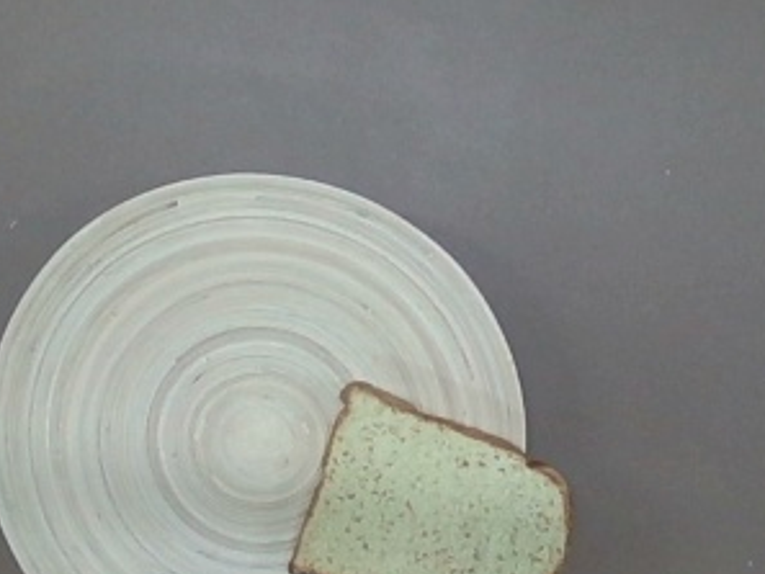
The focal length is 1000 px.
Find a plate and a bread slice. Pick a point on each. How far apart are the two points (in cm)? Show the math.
Plate: pixel (179, 356), depth ≈ 57.0 cm
Bread slice: pixel (436, 521), depth ≈ 54.4 cm
Gap across the image ≈ 17.0 cm
Depth gap = 57.0 - 54.4 = 2.6 cm
Total distance = √(gap across the image² + depth gap²) = √(17.0² + 2.6²) = 17.2 cm
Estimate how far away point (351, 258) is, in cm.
54.4
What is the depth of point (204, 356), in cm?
57.0
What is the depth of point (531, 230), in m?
0.568
